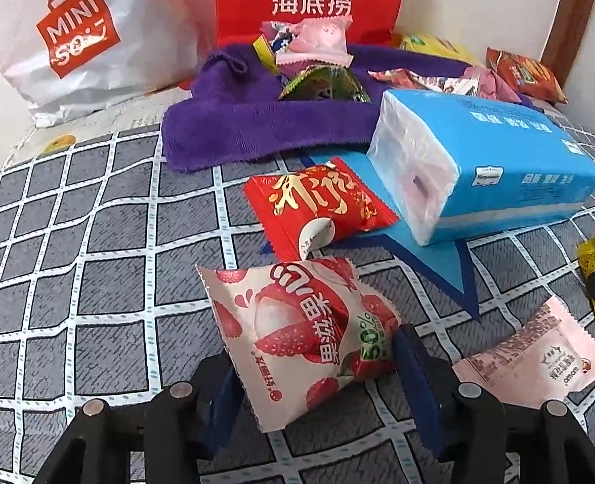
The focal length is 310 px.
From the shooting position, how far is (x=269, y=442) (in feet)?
0.300

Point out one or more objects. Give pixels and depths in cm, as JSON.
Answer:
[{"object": "puffy lychee snack packet", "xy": [300, 335], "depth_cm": 8.8}, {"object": "soft purple towel", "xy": [249, 127], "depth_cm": 18.3}, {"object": "red packet", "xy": [317, 208], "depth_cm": 14.3}]

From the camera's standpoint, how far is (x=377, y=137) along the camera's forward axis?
0.618 feet

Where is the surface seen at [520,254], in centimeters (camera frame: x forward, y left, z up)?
(15.5, -13.6, -0.7)

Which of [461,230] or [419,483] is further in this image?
[461,230]

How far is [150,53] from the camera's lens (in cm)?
27.2

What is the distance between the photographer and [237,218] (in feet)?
0.550

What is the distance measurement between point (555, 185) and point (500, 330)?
0.099 metres

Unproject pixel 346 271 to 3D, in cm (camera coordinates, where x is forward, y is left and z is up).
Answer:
(11.5, -1.8, -1.1)

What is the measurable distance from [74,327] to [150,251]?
0.191ft

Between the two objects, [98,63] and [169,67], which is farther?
[169,67]

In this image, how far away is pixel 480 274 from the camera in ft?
0.479

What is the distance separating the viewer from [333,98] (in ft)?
0.679

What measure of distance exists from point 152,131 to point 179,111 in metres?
0.049

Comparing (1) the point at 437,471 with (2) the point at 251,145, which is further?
(2) the point at 251,145

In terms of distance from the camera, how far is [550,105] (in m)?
0.420

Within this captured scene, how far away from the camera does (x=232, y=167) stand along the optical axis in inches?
7.79

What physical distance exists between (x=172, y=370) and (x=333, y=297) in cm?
7.2
